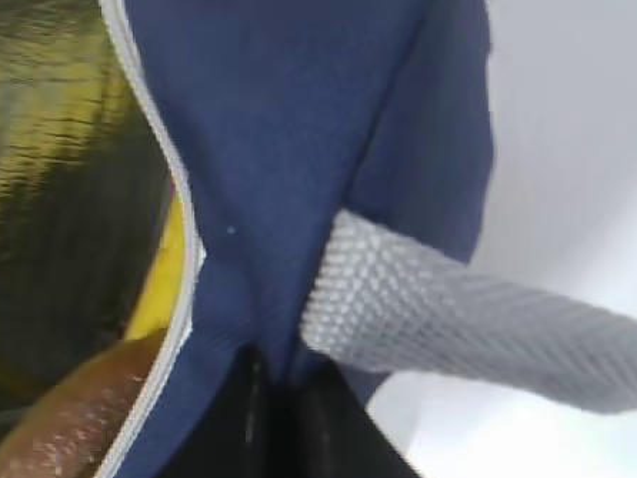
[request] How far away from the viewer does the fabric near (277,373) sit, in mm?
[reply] Close to 106 mm.
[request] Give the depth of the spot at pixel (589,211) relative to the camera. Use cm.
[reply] The spot at pixel (589,211) sits about 33.2 cm away.
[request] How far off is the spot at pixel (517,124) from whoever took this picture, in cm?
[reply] I'd estimate 35.0 cm.
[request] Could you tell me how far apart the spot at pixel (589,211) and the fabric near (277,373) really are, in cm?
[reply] ~26.4 cm
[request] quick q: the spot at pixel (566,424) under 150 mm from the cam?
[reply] No
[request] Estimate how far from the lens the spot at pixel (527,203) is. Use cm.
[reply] About 34.3 cm from the camera.
